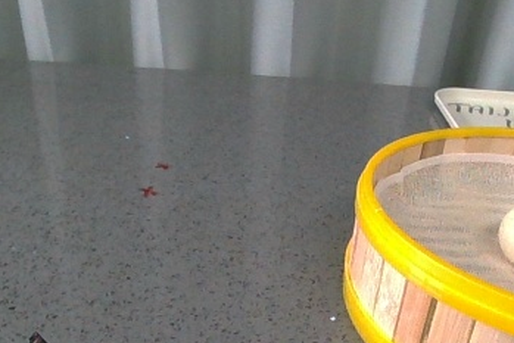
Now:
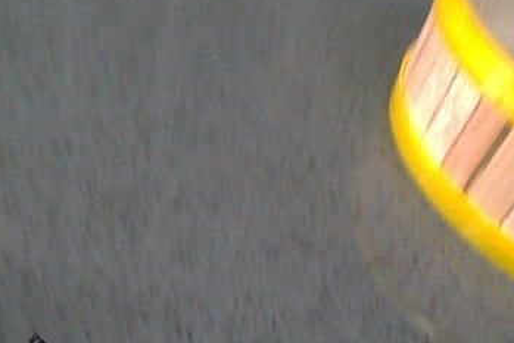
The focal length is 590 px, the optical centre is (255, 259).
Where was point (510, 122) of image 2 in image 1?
[434, 299]
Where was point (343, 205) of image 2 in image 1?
out of view
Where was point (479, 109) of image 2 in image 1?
[407, 291]
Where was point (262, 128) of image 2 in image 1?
[234, 340]
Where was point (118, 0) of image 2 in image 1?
[98, 253]
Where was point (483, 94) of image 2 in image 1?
[407, 279]
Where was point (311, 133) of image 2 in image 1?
[277, 334]
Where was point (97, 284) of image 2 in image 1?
out of view
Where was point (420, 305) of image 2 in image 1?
out of view
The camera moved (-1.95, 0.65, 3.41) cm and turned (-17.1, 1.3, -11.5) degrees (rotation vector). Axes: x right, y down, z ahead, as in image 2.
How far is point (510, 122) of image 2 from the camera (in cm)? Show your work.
Same point in image 1: (434, 299)
Lens distortion: small
Corrected for the turn = (434, 299) rotated by (17.1, -1.3, 11.5) degrees = (428, 156)
Parallax in x = 428 - 510 = -82 px
Pixels from centre = 428 - 255 = 173 px
Depth = (focal length * move right - pixels from centre * move ahead) / parallax = (590 * (-1.95) - 173 * 3.41) / (-82) = (-1150.5 - 589.93) / (-82) = -1740.43 / (-82) = 21.2 cm
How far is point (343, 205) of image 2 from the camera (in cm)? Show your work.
Same point in image 1: out of view, so can't triangulate
Depth: about 23.7 cm
